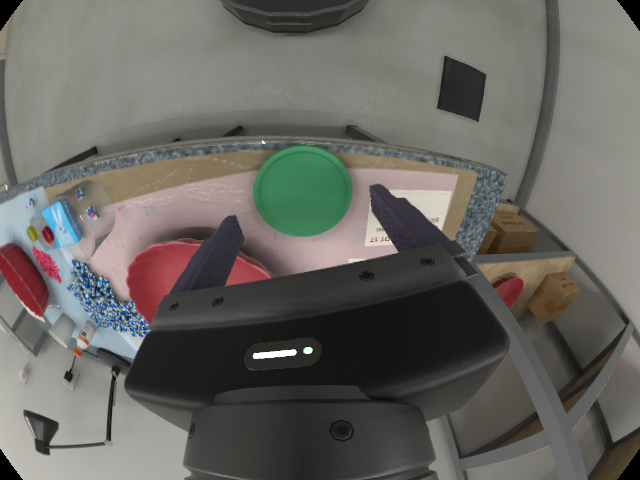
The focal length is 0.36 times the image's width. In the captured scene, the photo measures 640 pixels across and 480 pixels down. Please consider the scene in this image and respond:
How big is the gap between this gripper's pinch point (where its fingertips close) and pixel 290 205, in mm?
39

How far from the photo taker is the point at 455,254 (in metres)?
0.082

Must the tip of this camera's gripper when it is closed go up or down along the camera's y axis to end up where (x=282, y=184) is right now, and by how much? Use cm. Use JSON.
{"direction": "up", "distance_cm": 2.9}

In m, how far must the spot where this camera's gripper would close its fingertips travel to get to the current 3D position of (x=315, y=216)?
0.045

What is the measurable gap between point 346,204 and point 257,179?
0.288 ft

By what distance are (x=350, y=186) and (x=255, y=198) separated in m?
0.090

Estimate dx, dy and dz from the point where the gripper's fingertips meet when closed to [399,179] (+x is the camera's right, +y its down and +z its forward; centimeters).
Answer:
(9.4, -3.9, 3.5)

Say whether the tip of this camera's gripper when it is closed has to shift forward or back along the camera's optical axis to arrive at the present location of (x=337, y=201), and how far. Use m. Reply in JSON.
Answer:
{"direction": "forward", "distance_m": 0.036}

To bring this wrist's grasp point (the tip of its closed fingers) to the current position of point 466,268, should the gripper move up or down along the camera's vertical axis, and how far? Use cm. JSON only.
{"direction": "down", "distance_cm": 3.3}

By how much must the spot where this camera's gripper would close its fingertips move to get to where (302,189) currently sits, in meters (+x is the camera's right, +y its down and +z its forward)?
(-0.003, -0.025, 0.026)

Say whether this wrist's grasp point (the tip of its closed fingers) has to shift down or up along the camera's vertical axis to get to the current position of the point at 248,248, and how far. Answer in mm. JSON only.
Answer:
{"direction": "down", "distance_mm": 32}

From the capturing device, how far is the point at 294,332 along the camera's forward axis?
0.180 ft

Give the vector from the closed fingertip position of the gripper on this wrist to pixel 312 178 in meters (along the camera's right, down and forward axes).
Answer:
(0.006, -0.034, 0.021)

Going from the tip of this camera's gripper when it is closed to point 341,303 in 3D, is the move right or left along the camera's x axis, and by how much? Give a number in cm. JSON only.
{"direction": "right", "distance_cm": 1.9}

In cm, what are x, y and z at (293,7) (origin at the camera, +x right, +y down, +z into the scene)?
(-7.4, -65.1, 40.6)

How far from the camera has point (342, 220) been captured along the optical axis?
24.1 centimetres

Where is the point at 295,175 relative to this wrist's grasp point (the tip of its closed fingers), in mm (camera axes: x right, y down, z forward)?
(-9, -36, 18)

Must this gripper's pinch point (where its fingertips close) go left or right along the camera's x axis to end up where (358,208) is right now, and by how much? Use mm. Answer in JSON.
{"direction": "right", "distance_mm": 53}

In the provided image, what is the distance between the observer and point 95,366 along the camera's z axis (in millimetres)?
482

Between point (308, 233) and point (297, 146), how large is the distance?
90 mm
